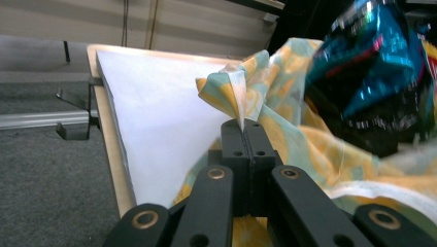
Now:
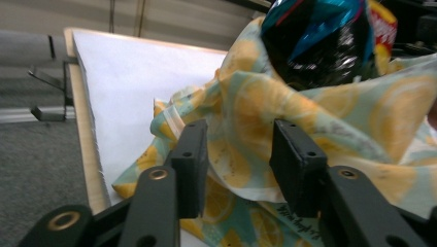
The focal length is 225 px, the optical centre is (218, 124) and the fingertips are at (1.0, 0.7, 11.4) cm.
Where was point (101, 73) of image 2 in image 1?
[127, 97]
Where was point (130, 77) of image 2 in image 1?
[155, 100]
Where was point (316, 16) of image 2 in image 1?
[375, 73]
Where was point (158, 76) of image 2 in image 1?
[182, 97]
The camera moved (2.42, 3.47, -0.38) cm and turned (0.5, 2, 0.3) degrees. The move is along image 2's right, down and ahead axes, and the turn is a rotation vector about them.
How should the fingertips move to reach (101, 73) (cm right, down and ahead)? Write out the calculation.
Match in image 1: (127, 97)
Lens distortion: small
Without the rotation = (127, 97) rotated by (-0.5, -2, -0.3) degrees = (118, 99)
Parallax in y = 99 − 73 = 26 px
Pixels from centre = 99 − 124 = -25 px
Depth = (focal length × move down − pixels from centre × move ahead) ÷ parallax = (225 × 3.47 − (-25) × (-0.38)) ÷ 26 = (780.75 − 9.5) ÷ 26 = 771.25 ÷ 26 = 29.7 cm
Right of the camera ≈ -15.6 cm
Down from the camera ≈ -6.7 cm
From the fingertips = (right, down, depth) − fingertips = (-15.6, -6.7, 29.7) − (1.0, 0.7, 11.4) = (-16.6, -7.4, 18.3) cm
Would closing now pinch that exact spot? no
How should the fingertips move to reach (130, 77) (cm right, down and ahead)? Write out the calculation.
Match in image 1: (155, 100)
Lens distortion: small
Without the rotation = (155, 100) rotated by (-0.5, -2, -0.3) degrees = (146, 102)
Parallax in y = 102 − 77 = 25 px
Pixels from centre = 102 − 124 = -22 px
Depth = (focal length × move down − pixels from centre × move ahead) ÷ parallax = (225 × 3.47 − (-22) × (-0.38)) ÷ 25 = (780.75 − 8.36) ÷ 25 = 772.39 ÷ 25 = 30.9 cm
Right of the camera = (x − centre x) × depth ÷ focal length = (130 − 218) × 30.9 ÷ 225 = -12.1 cm
Down from the camera = (y − centre y) × depth ÷ focal length = (77 − 124) × 30.9 ÷ 225 = -6.5 cm
From the fingertips = (right, down, depth) − fingertips = (-12.1, -6.5, 30.9) − (1.0, 0.7, 11.4) = (-13.1, -7.2, 19.5) cm
Would closing now pinch that exact spot? no
